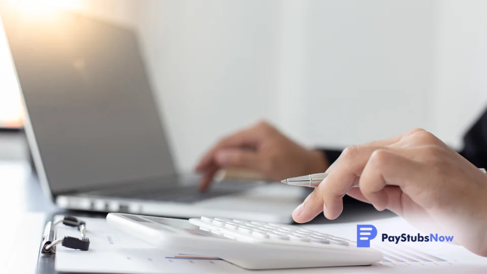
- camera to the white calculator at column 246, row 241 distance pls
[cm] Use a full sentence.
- The white calculator at column 246, row 241 is at a depth of 41.8 centimeters.
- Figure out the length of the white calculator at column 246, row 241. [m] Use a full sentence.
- The true length of the white calculator at column 246, row 241, not its pixel size, is 0.170 meters.
